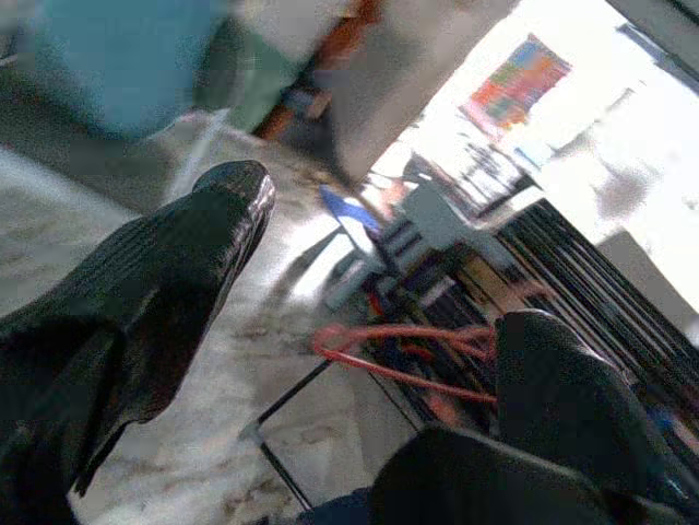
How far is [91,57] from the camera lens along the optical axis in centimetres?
80.6

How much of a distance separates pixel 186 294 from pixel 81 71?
0.948 m

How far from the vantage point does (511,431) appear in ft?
0.282

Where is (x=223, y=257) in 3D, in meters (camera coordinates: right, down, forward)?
(-0.019, 0.000, 0.067)

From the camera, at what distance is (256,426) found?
1088 millimetres

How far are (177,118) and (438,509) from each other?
0.973m

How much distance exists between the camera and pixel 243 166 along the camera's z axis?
9.2 centimetres

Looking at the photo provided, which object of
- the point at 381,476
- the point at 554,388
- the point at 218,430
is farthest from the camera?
the point at 218,430

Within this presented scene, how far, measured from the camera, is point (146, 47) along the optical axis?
829 millimetres

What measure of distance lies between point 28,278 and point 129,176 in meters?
0.370

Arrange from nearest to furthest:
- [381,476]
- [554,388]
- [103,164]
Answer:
[381,476] → [554,388] → [103,164]

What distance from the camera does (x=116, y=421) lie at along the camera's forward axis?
0.064m

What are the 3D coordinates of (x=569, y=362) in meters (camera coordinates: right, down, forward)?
(0.040, 0.019, 0.081)

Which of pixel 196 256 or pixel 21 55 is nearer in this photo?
pixel 196 256

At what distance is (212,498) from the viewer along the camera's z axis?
0.896 metres

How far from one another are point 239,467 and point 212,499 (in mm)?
95

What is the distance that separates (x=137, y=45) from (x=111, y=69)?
0.214 feet

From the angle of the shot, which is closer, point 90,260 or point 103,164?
point 90,260

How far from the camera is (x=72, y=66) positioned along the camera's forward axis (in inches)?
31.54

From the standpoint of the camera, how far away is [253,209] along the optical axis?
8.2 centimetres

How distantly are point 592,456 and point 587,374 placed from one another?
0.047 feet

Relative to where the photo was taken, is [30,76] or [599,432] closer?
[599,432]

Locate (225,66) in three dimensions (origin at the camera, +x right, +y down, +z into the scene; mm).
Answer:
(-262, -401, 919)
